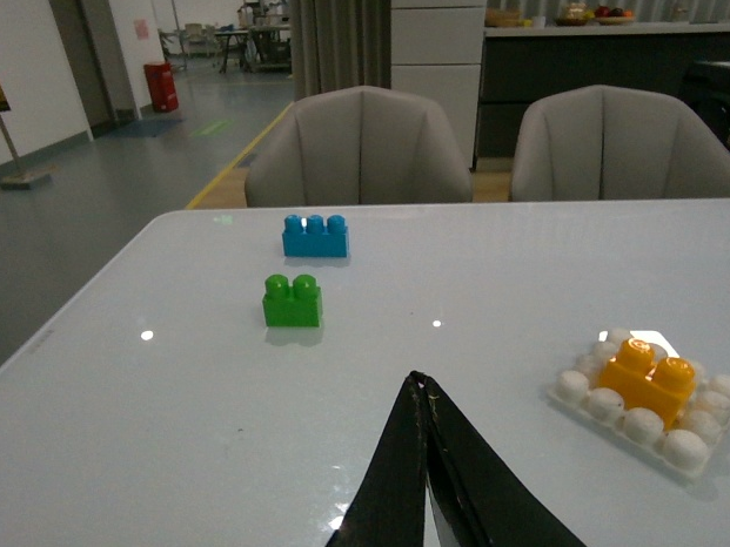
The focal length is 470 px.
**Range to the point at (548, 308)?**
approx. 58.3 cm

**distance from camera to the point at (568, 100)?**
approx. 99.1 cm

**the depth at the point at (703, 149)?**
approx. 95.5 cm

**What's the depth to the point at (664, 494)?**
approx. 35.4 cm

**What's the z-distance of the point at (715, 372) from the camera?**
approx. 46.7 cm

